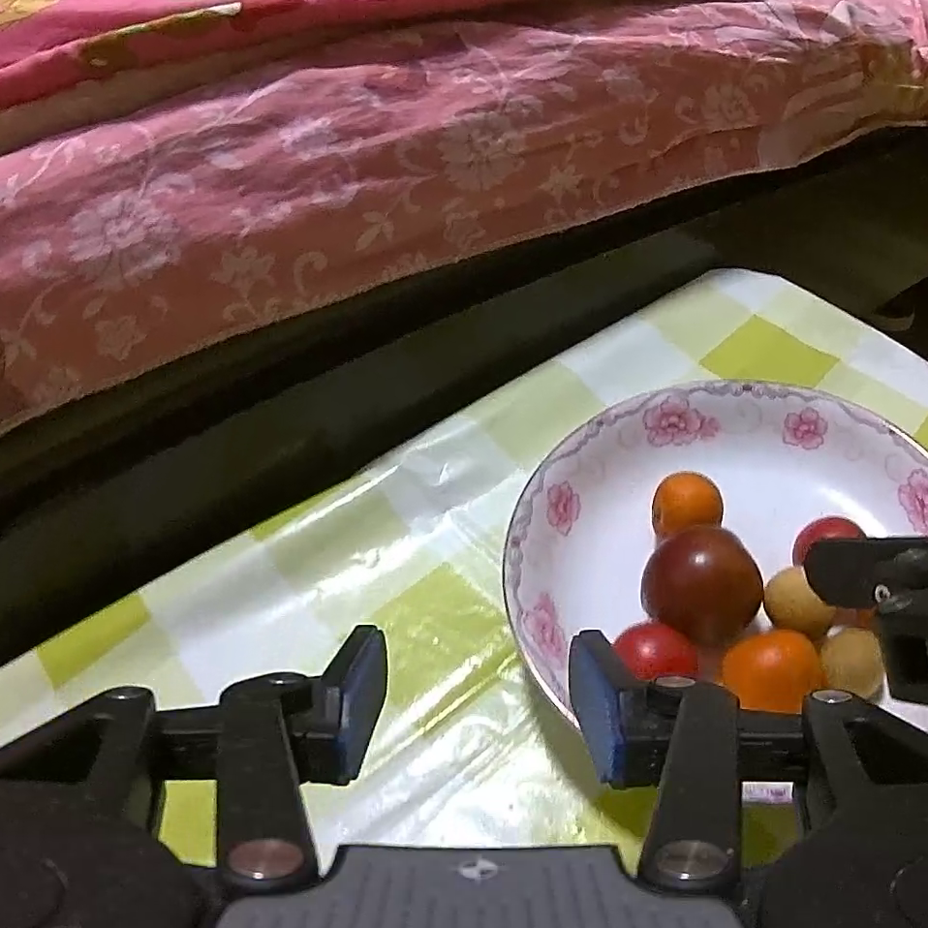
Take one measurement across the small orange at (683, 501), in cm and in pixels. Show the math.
Real size ≈ 2.6 cm
Opposite edges: (652, 509), (719, 493)
Apparent size = √((719 - 652)² + (509 - 493)²) = 69 px
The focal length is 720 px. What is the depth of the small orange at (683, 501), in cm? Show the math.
Depth = focal length × real size / apparent size = 720 × 2.6 / 69 = 27.1 cm
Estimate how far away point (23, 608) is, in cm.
27.3
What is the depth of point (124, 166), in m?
0.245
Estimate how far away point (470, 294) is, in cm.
33.3
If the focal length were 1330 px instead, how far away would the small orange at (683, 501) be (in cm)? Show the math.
Depth = focal length × real size / apparent size = 1330 × 2.6 / 69 = 50.1 cm
